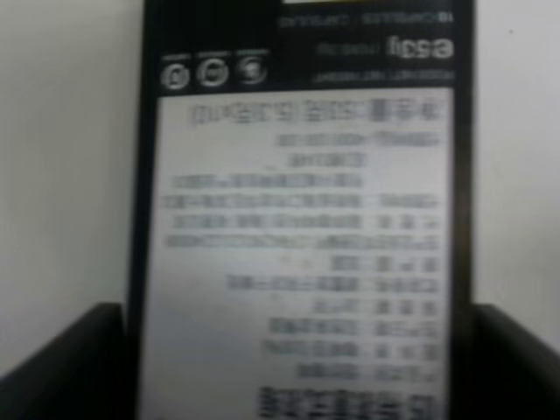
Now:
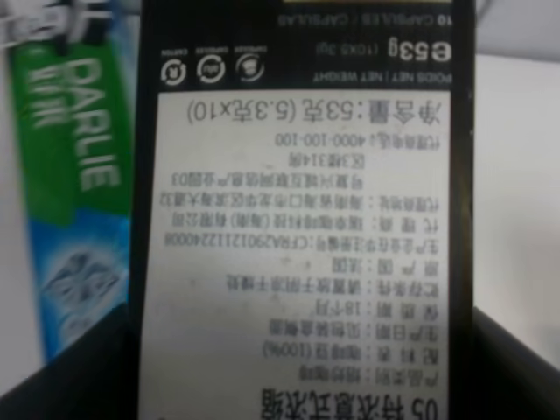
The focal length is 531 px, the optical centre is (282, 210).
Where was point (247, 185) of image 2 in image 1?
moved
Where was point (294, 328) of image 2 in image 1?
moved
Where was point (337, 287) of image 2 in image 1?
moved
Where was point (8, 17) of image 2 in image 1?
out of view
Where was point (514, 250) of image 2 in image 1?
[532, 266]
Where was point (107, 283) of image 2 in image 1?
out of view
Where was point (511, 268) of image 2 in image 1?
[534, 305]
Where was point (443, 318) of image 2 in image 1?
moved
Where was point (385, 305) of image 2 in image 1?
moved
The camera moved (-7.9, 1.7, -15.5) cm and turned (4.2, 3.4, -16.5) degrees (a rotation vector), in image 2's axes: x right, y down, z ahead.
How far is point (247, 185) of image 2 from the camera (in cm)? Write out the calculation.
Same point in image 1: it moved, so can't triangulate
Depth ≈ 10.4 cm
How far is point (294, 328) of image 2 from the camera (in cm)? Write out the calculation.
Same point in image 1: it moved, so can't triangulate
Depth ≈ 10.1 cm
